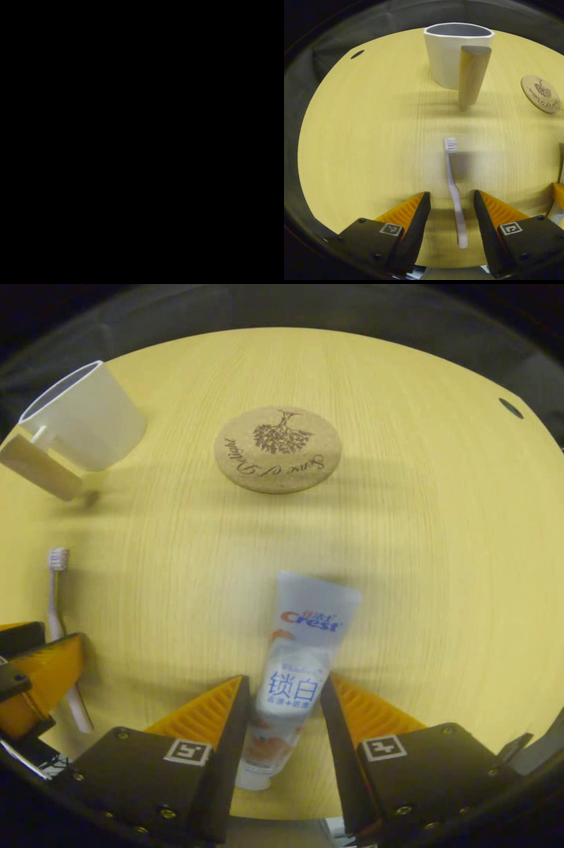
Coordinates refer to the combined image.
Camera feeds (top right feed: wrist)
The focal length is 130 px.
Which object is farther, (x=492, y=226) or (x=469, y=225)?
(x=469, y=225)

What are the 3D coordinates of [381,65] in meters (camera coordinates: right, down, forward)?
(-0.115, -0.204, 0.240)

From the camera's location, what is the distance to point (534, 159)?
127mm

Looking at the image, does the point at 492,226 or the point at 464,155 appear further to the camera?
the point at 464,155

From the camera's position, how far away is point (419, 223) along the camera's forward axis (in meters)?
0.090

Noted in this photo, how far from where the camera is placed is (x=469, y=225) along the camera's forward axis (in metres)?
0.125

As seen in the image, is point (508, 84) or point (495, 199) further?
point (508, 84)

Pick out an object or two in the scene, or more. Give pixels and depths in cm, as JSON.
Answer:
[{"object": "toothbrush", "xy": [453, 190], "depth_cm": 13.9}, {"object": "desktop", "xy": [362, 147], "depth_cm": 18.5}]

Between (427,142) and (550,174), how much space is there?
20.7 centimetres

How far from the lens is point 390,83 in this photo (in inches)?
8.25

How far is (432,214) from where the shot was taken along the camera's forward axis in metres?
0.140

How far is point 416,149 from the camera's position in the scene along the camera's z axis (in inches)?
6.54

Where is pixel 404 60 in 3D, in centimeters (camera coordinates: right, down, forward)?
(-5.6, -20.3, 22.7)

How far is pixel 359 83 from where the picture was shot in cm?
23.5

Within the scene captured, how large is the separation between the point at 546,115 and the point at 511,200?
178 millimetres

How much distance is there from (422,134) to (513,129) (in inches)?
5.25

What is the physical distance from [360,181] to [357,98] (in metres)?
0.179

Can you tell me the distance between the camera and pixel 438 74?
163 millimetres
